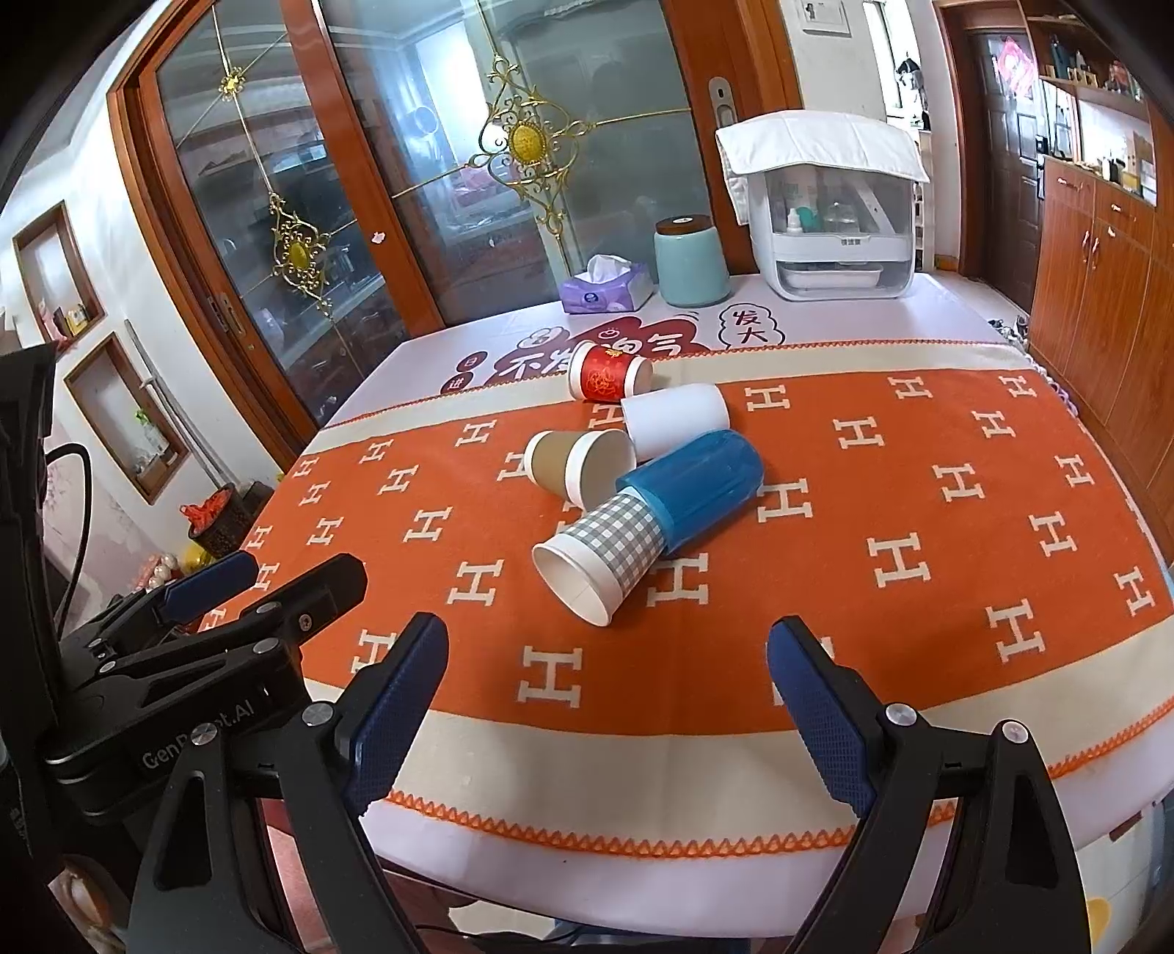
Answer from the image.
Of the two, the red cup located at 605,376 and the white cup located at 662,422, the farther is the red cup.
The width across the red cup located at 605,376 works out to 2.3 in.
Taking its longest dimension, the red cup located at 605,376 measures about 3.6 in.
